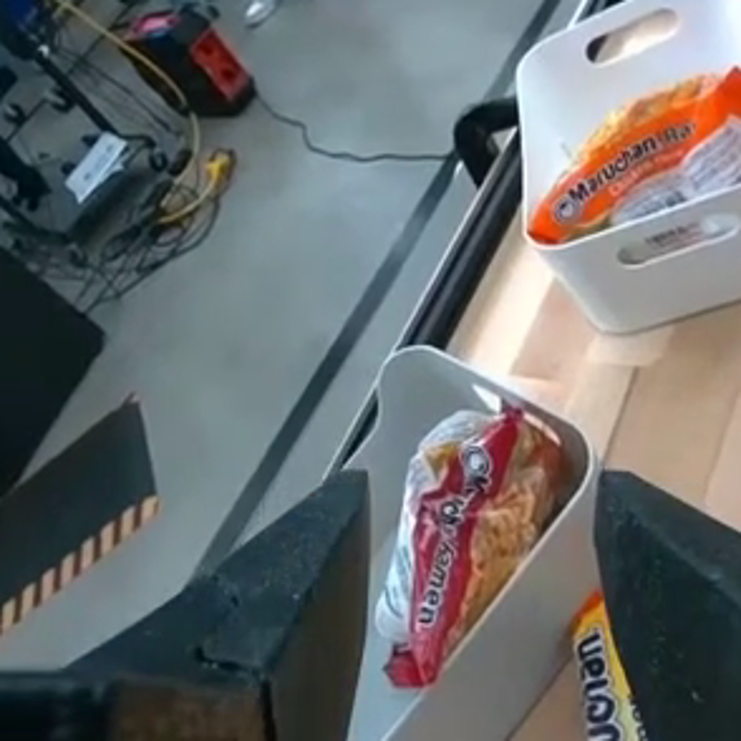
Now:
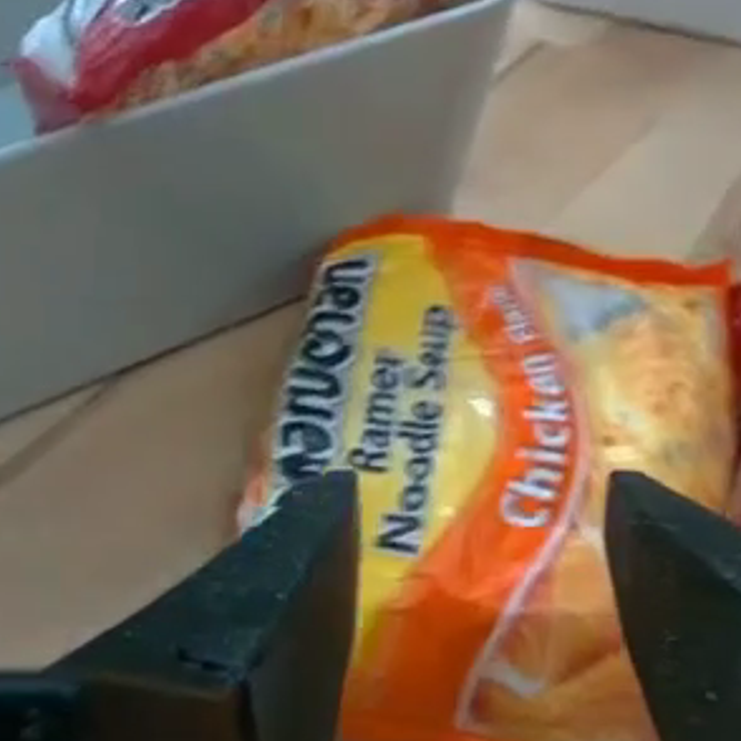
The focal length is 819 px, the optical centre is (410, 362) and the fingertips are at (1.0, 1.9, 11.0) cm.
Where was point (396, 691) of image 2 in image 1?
out of view
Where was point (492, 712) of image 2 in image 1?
out of view
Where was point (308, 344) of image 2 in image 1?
[589, 708]
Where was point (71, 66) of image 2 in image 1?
[412, 668]
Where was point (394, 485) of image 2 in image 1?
out of view
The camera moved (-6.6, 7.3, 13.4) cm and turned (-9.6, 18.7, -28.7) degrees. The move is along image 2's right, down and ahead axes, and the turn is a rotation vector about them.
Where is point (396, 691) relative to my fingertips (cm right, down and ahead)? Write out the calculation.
Same point in image 1: out of view, so can't triangulate
Depth ≈ 14.5 cm
Right of the camera = (x - centre x) × depth / focal length = (396 - 410) × 14.5 / 819 = -0.2 cm
Down from the camera = (y - centre y) × depth / focal length = (691 - 362) × 14.5 / 819 = 5.8 cm
Offset = (right, down, depth) - fingertips = (-0.2, 5.8, 14.5) - (1.0, 1.9, 11.0) = (-1.2, 3.9, 3.5) cm
Between the fingers? no
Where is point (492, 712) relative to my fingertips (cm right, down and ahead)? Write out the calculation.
Same point in image 1: out of view, so can't triangulate
Depth ≈ 14.6 cm
Right of the camera = (x - centre x) × depth / focal length = (492 - 410) × 14.6 / 819 = 1.5 cm
Down from the camera = (y - centre y) × depth / focal length = (712 - 362) × 14.6 / 819 = 6.2 cm
Offset = (right, down, depth) - fingertips = (1.5, 6.2, 14.6) - (1.0, 1.9, 11.0) = (0.5, 4.3, 3.6) cm
Between the fingers? no
